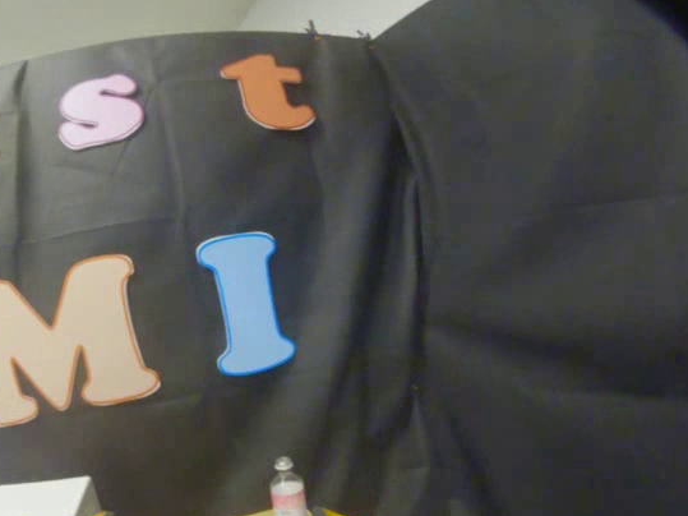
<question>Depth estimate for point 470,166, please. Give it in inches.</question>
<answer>34.1 in.</answer>
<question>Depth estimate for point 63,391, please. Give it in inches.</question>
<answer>23.2 in.</answer>
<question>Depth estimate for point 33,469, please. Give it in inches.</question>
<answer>20.5 in.</answer>
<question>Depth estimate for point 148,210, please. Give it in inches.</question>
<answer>30.0 in.</answer>
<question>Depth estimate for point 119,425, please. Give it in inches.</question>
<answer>24.7 in.</answer>
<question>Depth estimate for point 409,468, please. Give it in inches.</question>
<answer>35.2 in.</answer>
